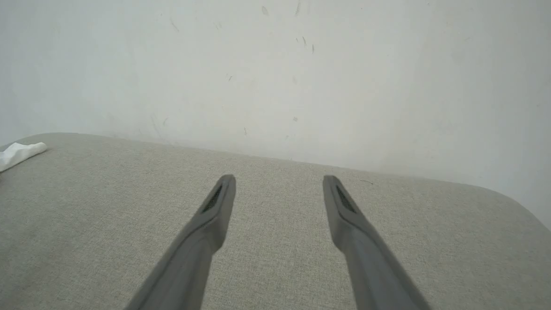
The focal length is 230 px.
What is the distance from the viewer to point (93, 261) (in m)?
0.24

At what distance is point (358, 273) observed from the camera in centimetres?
6.6

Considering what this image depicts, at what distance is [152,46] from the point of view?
1.709ft

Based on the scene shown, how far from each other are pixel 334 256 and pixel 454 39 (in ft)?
1.38

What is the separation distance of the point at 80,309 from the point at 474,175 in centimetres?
70.1

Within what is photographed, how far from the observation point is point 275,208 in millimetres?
320

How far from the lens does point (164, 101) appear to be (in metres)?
0.59

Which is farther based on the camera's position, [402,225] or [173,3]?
[173,3]

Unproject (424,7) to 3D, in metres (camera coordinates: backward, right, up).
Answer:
(-0.372, 0.251, 0.250)

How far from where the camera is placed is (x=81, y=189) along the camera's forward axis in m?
0.34

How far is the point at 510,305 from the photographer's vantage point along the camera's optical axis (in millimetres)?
218

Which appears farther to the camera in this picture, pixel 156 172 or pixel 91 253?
pixel 156 172

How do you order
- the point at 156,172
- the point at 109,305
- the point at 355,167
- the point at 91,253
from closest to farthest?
1. the point at 109,305
2. the point at 91,253
3. the point at 156,172
4. the point at 355,167

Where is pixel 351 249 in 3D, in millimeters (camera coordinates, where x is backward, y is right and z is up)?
(-72, 24, -30)

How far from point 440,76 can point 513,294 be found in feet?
1.18

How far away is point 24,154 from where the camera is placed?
420 mm

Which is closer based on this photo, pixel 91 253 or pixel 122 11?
pixel 91 253

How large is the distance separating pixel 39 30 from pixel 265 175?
2.335 ft

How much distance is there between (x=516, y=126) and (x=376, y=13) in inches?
14.23

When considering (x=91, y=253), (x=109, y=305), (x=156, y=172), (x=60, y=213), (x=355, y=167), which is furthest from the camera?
(x=355, y=167)

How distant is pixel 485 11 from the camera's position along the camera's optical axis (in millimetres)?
353

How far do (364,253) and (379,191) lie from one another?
0.35 m

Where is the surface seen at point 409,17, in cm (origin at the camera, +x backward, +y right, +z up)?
(-38.4, 23.2, 23.8)
